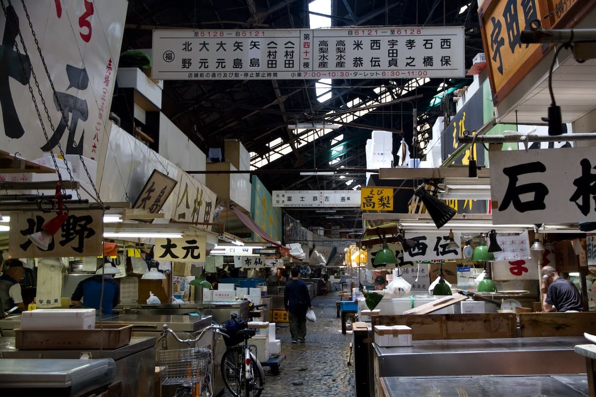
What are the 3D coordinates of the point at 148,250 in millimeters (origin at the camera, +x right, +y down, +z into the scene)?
(-3917, 1375, 13375)

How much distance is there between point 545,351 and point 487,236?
17.8ft

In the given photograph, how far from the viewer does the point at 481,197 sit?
6980 millimetres

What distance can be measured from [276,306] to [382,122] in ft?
30.4

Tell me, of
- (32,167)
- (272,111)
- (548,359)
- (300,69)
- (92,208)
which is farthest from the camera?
(272,111)

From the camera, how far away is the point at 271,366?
9.95 metres

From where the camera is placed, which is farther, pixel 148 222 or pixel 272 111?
pixel 272 111

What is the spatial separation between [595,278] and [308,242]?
32252mm

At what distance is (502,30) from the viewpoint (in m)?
4.50

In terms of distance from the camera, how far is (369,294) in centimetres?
756

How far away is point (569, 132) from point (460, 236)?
214 inches

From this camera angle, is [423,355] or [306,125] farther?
[306,125]

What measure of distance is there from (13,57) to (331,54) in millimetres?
3944

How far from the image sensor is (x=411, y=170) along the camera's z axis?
5070 millimetres

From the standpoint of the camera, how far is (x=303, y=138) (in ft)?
76.5

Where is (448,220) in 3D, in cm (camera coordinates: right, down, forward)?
(171, 25, 579)

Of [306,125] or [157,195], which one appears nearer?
[157,195]

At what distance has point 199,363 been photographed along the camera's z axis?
5727 millimetres

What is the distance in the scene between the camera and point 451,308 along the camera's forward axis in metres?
9.69

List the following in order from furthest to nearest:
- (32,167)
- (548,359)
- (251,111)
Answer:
(251,111), (548,359), (32,167)

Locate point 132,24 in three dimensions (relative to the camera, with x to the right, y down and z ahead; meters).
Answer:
(-3.41, -3.58, 10.49)

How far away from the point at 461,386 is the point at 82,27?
596cm

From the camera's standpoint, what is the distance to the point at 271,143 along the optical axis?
22859 mm
